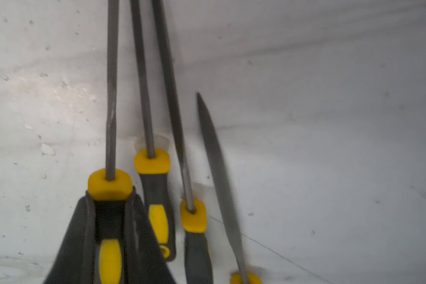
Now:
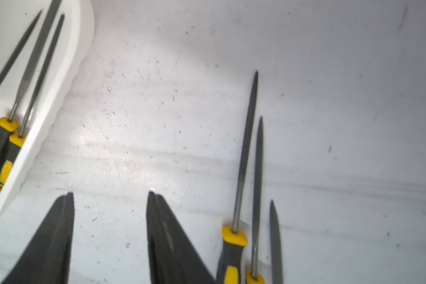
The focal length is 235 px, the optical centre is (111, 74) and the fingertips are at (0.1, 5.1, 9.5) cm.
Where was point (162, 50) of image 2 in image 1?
out of view
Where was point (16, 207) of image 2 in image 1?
out of view
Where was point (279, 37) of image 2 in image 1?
out of view
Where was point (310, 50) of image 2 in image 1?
out of view
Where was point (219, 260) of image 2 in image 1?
[143, 198]
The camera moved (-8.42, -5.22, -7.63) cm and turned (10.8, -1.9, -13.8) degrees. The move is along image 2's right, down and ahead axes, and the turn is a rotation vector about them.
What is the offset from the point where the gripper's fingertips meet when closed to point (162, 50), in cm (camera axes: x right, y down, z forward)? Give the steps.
Same point in image 1: out of view, so can't triangulate
Depth ≈ 18.3 cm
Right of the camera = (x − centre x) × depth / focal length = (162 − 111) × 18.3 / 235 = 4.0 cm
Down from the camera = (y − centre y) × depth / focal length = (50 − 74) × 18.3 / 235 = -1.9 cm
From the fingertips = (right, down, depth) − fingertips = (4.0, -1.9, 18.3) − (0.1, 5.1, 9.5) = (3.9, -7.0, 8.8) cm
Between the fingers? no
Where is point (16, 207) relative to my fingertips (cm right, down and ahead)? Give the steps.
Same point in image 1: out of view, so can't triangulate
Depth ≈ 23.6 cm
Right of the camera ≈ -9.5 cm
Down from the camera ≈ 12.4 cm
From the fingertips = (right, down, depth) − fingertips = (-9.5, 12.4, 23.6) − (0.1, 5.1, 9.5) = (-9.6, 7.3, 14.1) cm
Between the fingers? no
